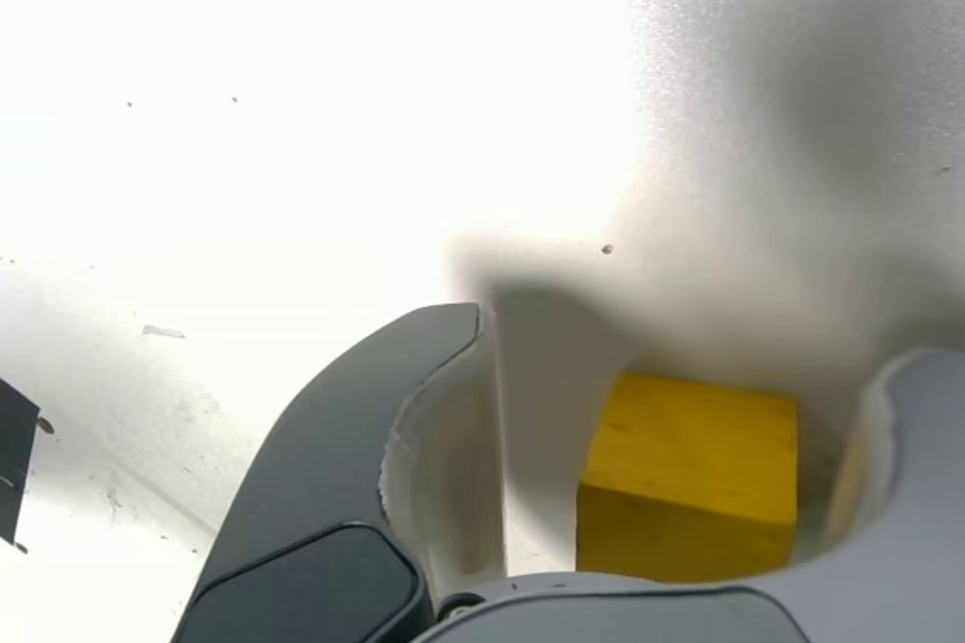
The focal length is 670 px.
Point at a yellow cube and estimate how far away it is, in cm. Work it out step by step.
Location: (689, 481)
Edges: (586, 468), (794, 497)
Apparent span = √((794 - 586)² + (497 - 468)²) = 210 px
Physical span ≈ 3.9 cm
Depth = focal length · physical span / apparent span = 670 · 3.9 / 210 = 12.4 cm
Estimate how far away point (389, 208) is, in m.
0.157
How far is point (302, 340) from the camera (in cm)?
19.2
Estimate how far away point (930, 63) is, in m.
0.106
